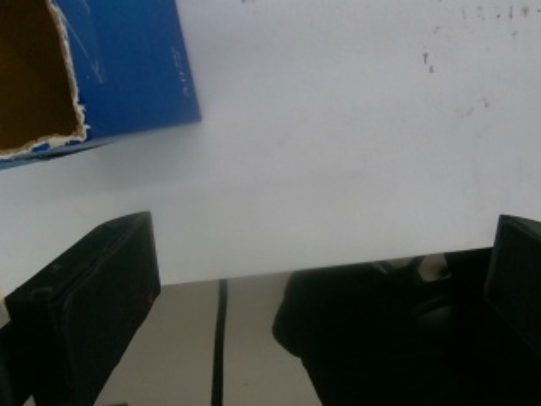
Q1. Of the spot at column 207, row 142 and the spot at column 110, row 134, which one is farther from the camera?
A1. the spot at column 207, row 142

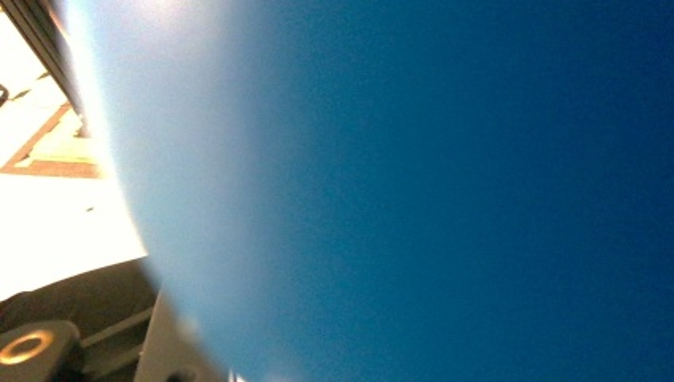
Q2. Of the spot at column 78, row 253 and the spot at column 50, row 166, which one is farther from the camera?
A2. the spot at column 50, row 166

